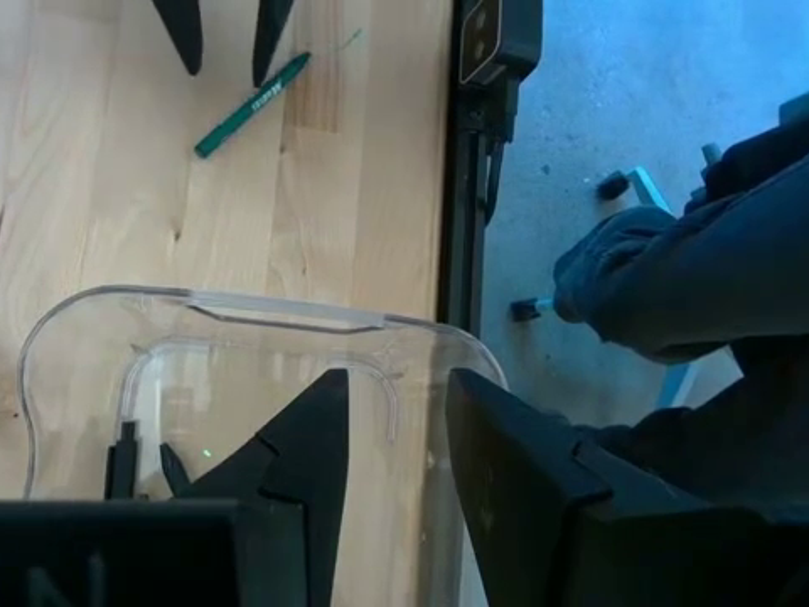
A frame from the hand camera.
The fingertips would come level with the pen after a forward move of 24.1 centimetres.
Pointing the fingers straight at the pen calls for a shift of 4.9 centimetres left and 7.1 centimetres up.
